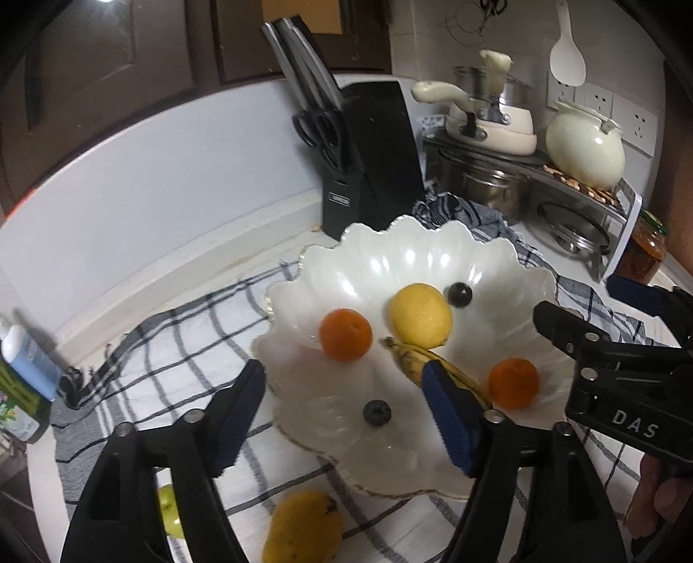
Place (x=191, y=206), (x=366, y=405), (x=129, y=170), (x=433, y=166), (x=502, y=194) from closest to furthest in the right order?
1. (x=366, y=405)
2. (x=129, y=170)
3. (x=191, y=206)
4. (x=502, y=194)
5. (x=433, y=166)

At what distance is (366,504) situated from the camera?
0.153 meters

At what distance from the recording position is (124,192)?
0.231 m

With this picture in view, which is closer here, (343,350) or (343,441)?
(343,441)

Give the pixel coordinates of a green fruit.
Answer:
(170, 516)

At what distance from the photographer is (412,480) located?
12.8 centimetres

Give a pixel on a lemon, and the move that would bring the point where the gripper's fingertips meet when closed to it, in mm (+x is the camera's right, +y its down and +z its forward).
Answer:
[420,314], offset (64, -18, 85)

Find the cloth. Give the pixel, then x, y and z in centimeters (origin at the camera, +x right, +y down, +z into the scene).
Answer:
[173, 345], at (-20.6, 6.3, 27.3)

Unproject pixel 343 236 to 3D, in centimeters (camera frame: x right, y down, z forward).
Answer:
(0.0, -6.4, 29.0)

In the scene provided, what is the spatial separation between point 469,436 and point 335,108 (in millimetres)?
309

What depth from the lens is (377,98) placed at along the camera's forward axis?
25.6cm

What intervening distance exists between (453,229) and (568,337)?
22.1 centimetres

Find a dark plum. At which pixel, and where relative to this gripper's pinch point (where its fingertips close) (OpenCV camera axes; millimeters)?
[459, 294], offset (126, -35, 139)

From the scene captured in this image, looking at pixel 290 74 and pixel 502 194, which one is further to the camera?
pixel 502 194

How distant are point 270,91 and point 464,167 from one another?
0.324 meters

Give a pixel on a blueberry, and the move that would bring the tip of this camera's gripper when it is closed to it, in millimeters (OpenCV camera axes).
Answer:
[376, 413], offset (26, 57, 60)

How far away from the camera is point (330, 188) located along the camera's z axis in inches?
14.32

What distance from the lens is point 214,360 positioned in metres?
0.259

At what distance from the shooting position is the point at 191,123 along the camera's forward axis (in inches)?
9.48

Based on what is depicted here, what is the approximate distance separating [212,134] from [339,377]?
32.7cm

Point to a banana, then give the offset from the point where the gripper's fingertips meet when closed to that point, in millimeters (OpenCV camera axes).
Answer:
(412, 357), offset (56, 17, 78)

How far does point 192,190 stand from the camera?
0.294m

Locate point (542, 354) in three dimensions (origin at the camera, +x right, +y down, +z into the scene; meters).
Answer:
(0.188, 0.057, 0.196)
